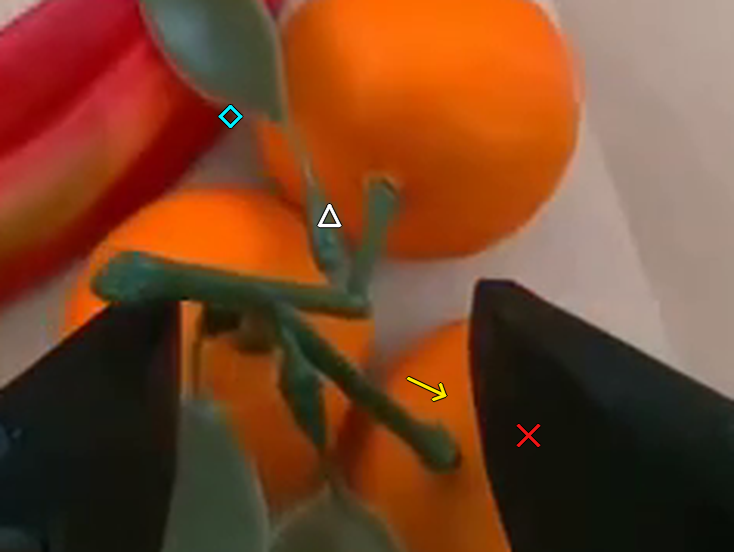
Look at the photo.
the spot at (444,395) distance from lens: 14.1 centimeters.
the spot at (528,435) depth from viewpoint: 9.6 centimeters.
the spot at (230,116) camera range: 15.4 centimeters.
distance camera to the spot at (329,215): 14.1 centimeters.
